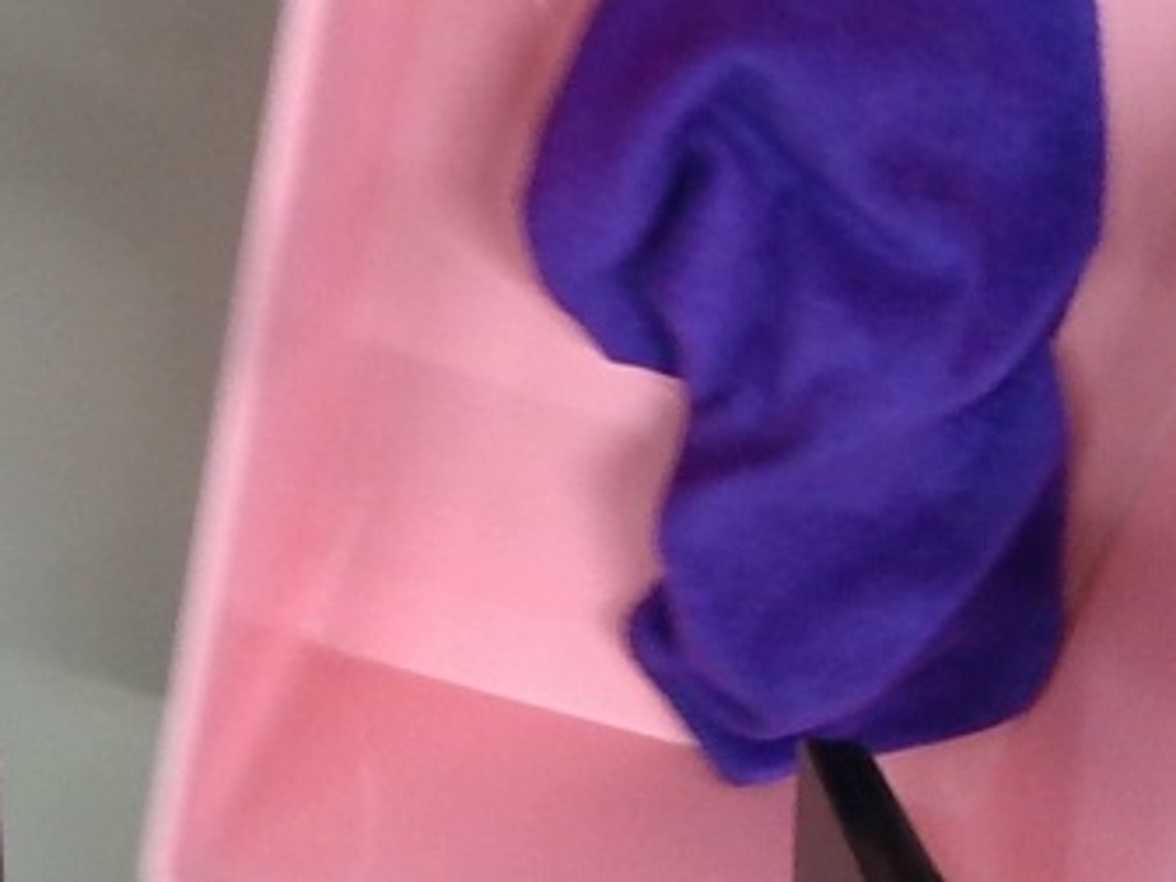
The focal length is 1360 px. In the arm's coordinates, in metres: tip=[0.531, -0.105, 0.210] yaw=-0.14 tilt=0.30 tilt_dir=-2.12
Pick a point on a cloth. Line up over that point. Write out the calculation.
Cloth: pixel (859, 306)
Spot straight below the gripper: (539, 236)
Offset right in the picture ≈ 0.078 m
Offset up in the picture ≈ -0.018 m
Picture right, in the arm's axes = (cos(yaw), sin(yaw)) = (cos(-0.14), sin(-0.14)) = (0.990, -0.140)
Picture up, in the arm's axes = (-sin(yaw), cos(yaw)) = (0.140, 0.990)
Move = offset right × picture right + offset up × picture up = 0.078 × (0.990, -0.140) + (-0.018) × (0.140, 0.990) = (0.075, -0.029) m
Goal = tip + move = (0.531, -0.105) + (0.075, -0.029) = (0.606, -0.134) m
Distance to move = √(0.075² + (-0.029)²) = 0.080 m
Lined up already (within 0.02 m)? 0.080 ≥ 0.02, so no
